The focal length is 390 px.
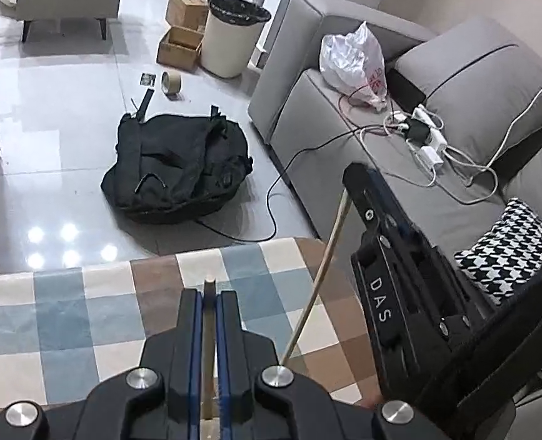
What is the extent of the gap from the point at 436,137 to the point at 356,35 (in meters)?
0.340

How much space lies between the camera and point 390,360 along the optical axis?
0.137m

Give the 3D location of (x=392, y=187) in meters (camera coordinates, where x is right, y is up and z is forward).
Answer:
(0.264, 0.067, 0.804)

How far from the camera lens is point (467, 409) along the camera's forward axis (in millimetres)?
121

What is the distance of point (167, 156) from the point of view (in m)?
0.992

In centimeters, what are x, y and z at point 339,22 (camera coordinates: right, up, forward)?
(20.5, 53.0, 94.2)

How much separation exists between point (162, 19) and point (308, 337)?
1.742 meters

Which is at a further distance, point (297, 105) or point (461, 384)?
point (297, 105)

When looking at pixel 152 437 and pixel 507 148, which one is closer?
pixel 152 437

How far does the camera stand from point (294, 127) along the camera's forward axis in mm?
1087

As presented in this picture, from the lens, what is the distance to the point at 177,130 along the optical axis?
1.065m

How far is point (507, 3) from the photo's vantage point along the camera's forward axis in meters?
1.039

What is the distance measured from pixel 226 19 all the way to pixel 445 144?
0.882m

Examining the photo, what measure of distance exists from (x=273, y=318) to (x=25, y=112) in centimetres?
103.8

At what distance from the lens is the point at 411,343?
5.20 inches

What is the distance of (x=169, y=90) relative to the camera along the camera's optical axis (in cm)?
127.3

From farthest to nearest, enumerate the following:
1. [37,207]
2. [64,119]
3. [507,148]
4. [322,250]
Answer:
[64,119] > [507,148] > [37,207] > [322,250]

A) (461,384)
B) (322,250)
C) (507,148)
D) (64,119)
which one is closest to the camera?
(461,384)

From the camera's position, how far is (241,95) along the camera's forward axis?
144.4 cm

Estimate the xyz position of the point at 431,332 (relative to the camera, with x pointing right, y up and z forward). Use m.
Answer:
(0.064, -0.044, 0.138)

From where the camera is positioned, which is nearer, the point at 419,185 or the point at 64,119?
the point at 419,185

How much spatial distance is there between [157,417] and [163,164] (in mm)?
952

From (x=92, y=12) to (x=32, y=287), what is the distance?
1333mm
